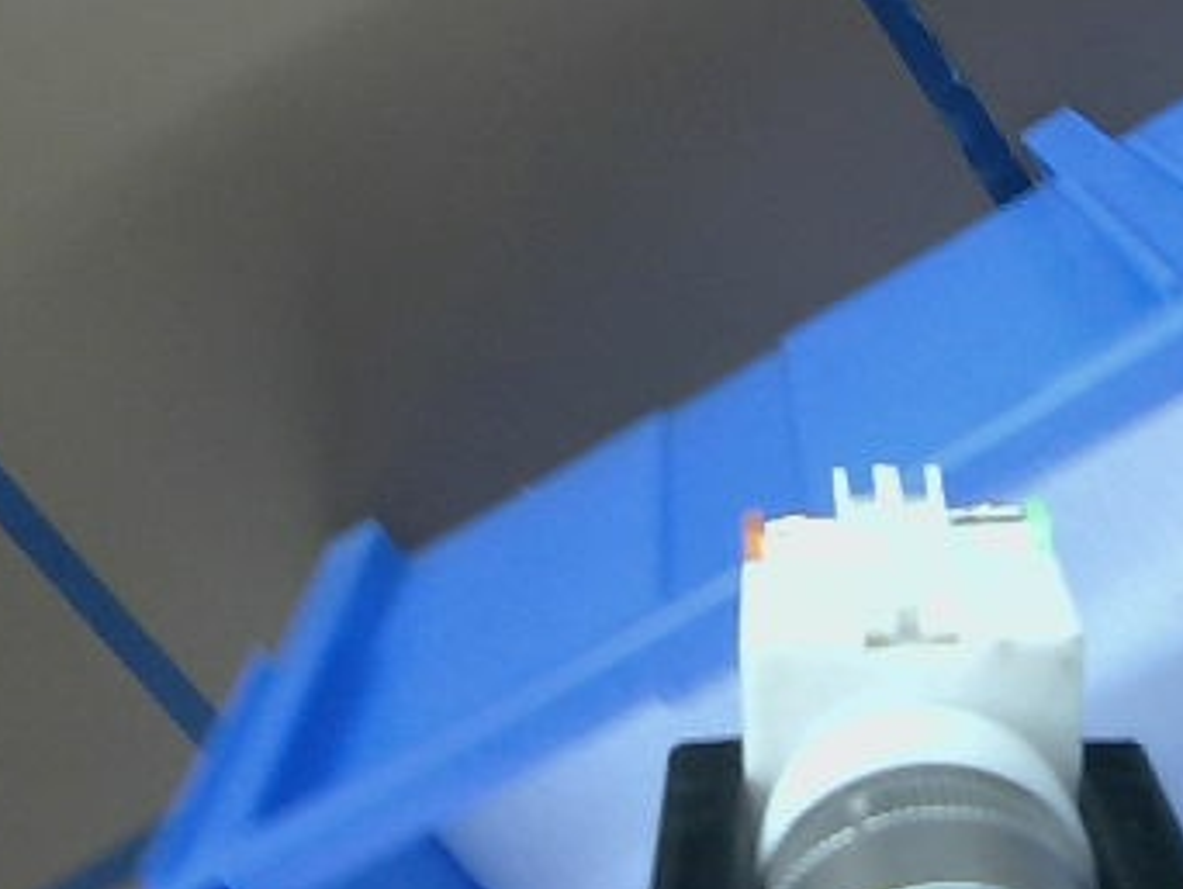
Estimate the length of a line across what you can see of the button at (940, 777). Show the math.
Physical size ≈ 3.1 cm
Opposite edges: (742, 802), (1082, 760)
Size in pixels = √((1082 − 742)² + (802 − 760)²) = 343 px
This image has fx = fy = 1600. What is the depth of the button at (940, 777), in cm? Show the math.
Depth = focal length × physical size / size in pixels = 1600 × 3.1 / 343 = 14.5 cm
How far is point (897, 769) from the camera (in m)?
0.14
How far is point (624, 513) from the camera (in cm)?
33.8
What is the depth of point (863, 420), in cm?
30.6
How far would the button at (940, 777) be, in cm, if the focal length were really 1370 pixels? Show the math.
Depth = focal length × physical size / size in pixels = 1370 × 3.1 / 343 = 12.4 cm
